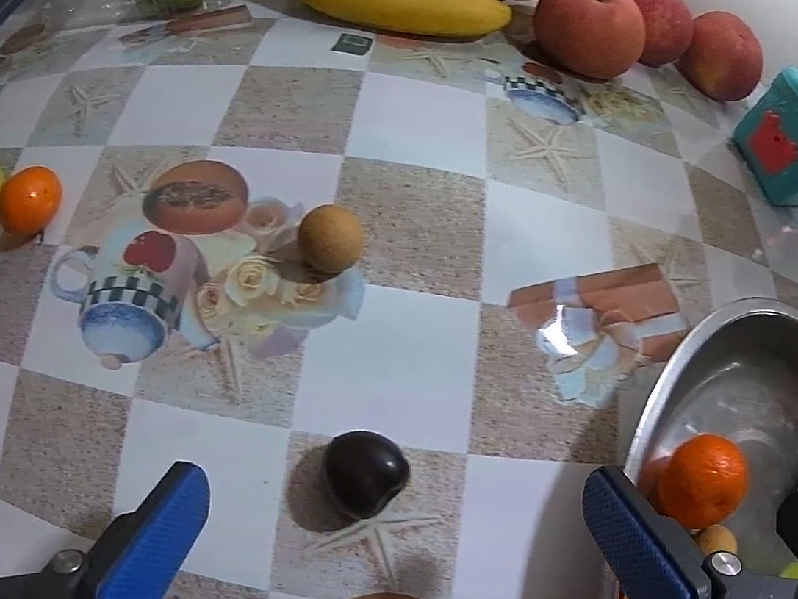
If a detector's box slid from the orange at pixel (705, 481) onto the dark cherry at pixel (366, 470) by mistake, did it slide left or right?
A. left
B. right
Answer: A
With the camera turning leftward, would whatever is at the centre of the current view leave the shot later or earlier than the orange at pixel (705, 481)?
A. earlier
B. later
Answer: B
